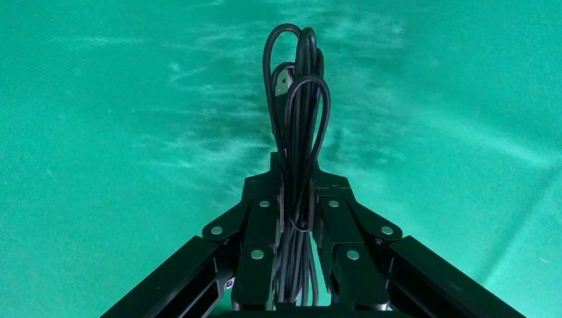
Give me the depth of pixel x=12, y=77.
Answer:
144 mm
How much farther off is pixel x=140, y=259 than pixel x=156, y=278?
Answer:
106 mm
which one closer to camera, pixel x=380, y=19 or pixel x=115, y=288?
Answer:
Pixel x=380, y=19
What distance is pixel x=196, y=109 from the camera at?
Answer:
162 mm
Work out how far pixel x=196, y=109 is from pixel x=12, y=77.
Answer:
84 mm
Please report the distance between the lens and pixel x=490, y=25.
Answer:
168 mm
How much distance lies between pixel x=380, y=19 and pixel x=156, y=278, point to point?
Answer:
151 mm
